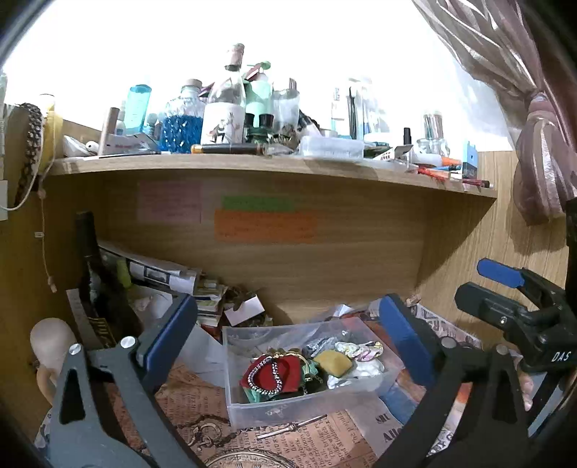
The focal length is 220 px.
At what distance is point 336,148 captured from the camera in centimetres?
20.3

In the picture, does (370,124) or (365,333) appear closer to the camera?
(365,333)

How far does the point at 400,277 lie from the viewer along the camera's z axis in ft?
1.738

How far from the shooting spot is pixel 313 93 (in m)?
0.401

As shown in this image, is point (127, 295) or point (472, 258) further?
point (472, 258)

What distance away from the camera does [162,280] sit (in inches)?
11.67

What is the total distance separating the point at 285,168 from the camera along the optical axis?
21.4 centimetres

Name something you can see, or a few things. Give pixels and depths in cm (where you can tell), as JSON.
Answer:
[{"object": "papered bench", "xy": [310, 439]}, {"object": "shelf", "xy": [273, 169], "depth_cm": 21.2}]

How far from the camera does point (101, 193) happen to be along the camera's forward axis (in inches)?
13.18

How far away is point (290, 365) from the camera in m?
0.264

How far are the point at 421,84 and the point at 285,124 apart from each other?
43.1cm

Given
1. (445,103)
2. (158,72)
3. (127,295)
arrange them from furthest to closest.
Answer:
(445,103) > (158,72) > (127,295)

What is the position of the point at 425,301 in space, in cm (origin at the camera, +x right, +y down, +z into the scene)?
(37.0, 18.4, 49.8)

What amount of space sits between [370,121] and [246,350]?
0.515 m

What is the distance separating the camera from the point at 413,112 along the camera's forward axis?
41.8cm

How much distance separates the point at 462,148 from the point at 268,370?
0.529m

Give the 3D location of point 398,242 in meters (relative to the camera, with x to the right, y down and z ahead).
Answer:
(0.273, 0.022, 0.506)

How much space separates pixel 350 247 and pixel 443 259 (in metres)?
0.246
